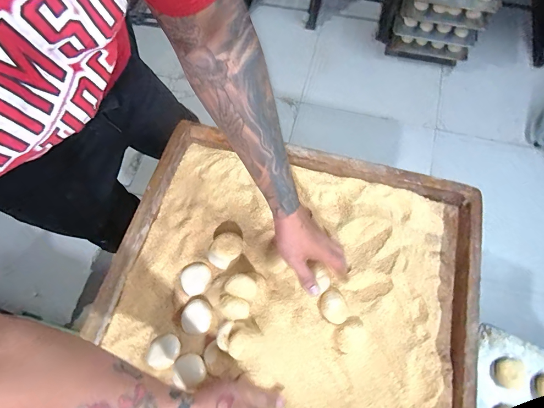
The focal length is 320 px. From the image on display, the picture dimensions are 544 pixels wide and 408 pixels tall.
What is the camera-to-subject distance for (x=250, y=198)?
24.14 inches

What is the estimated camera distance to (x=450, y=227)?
0.592m

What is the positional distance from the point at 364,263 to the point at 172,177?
394mm

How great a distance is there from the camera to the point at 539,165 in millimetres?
1212

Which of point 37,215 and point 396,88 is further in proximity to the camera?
point 396,88

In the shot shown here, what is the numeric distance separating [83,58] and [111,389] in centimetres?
33.4

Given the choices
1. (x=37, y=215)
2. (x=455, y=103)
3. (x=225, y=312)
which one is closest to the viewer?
(x=225, y=312)

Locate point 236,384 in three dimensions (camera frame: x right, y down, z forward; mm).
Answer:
(-49, 248, 434)

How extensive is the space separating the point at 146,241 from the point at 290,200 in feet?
0.983

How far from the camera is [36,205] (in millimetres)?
546

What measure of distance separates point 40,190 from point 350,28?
155.8 cm

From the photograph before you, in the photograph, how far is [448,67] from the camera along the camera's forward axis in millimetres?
1373

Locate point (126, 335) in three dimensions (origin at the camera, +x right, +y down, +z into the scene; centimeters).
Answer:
(-24.0, 21.8, 52.2)

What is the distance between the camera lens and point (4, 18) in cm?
20.3

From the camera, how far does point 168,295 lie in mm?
552

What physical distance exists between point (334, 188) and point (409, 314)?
0.834 ft

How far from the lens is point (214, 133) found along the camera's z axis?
62.8 cm

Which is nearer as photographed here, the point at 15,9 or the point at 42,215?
the point at 15,9

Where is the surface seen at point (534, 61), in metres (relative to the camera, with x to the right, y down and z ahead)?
(1.140, -0.619, 1.370)

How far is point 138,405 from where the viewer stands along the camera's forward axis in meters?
0.342

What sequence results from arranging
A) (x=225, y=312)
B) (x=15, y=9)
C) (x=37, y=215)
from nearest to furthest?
(x=15, y=9)
(x=225, y=312)
(x=37, y=215)

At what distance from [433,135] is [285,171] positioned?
1143 mm

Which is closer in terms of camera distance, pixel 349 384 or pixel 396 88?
pixel 349 384
